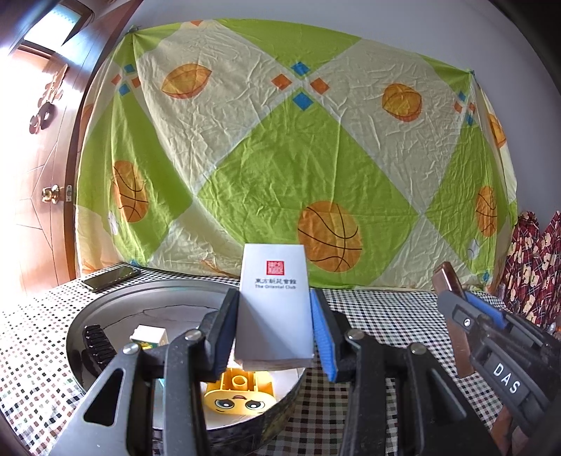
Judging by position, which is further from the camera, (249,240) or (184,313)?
(249,240)

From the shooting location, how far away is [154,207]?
1.541 ft

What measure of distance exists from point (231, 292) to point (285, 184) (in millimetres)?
362

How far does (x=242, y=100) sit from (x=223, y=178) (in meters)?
0.191

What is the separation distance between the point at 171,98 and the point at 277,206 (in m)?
0.392

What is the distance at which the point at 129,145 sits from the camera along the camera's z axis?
429 millimetres

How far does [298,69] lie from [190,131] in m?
0.300

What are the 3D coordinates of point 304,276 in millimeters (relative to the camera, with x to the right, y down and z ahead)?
(18, 22, 124)

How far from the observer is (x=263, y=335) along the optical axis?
4.00 inches

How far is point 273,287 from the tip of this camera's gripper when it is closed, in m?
0.014

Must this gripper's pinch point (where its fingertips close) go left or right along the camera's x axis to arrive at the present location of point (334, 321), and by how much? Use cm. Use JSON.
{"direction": "right", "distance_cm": 2.7}

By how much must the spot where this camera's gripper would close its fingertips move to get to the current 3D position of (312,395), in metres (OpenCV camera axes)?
(0.042, 0.134, 0.055)

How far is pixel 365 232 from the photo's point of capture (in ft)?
1.488

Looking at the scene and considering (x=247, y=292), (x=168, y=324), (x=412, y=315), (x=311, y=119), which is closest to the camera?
(x=247, y=292)

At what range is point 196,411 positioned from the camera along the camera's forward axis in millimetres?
43

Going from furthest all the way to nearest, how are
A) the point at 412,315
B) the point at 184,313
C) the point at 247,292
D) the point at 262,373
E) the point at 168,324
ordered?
the point at 412,315 > the point at 184,313 > the point at 168,324 > the point at 262,373 > the point at 247,292

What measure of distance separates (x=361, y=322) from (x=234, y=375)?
272mm

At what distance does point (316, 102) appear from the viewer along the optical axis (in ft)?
1.336

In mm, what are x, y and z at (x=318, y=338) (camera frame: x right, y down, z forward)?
(21, 48, 95)

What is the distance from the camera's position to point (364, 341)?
0.072 meters

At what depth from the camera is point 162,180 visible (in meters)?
0.458

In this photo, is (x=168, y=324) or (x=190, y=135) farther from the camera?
(x=190, y=135)

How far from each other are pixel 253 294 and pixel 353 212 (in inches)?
15.36

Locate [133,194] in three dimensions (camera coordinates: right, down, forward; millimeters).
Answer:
(-361, -115, 454)

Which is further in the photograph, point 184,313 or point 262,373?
point 184,313

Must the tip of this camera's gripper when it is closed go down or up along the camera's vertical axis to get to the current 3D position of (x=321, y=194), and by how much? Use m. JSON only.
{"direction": "up", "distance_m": 0.131}

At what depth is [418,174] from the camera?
0.423m
